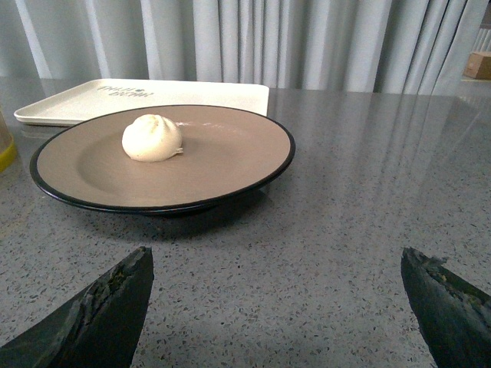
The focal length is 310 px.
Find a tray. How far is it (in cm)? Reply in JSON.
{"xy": [97, 97], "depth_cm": 58.9}
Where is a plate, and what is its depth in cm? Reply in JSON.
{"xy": [238, 149], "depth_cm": 32.4}
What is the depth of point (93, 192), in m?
0.21
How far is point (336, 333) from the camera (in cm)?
16.9
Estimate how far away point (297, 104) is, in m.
0.58
